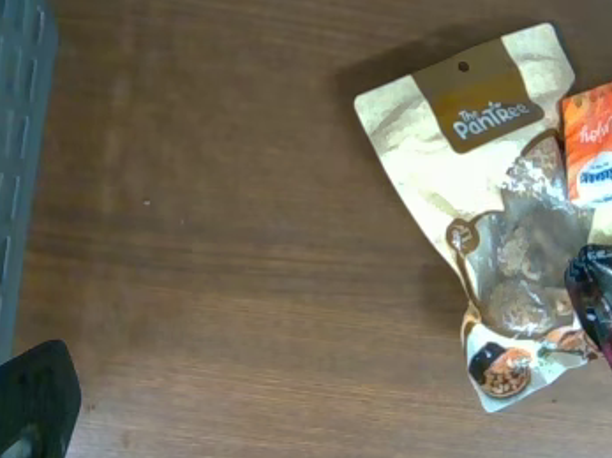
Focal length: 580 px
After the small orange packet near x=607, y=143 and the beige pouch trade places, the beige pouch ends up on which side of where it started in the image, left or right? right
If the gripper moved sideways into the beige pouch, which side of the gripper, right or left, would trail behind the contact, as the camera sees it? left
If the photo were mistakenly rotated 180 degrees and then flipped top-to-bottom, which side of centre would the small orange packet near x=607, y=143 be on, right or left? left
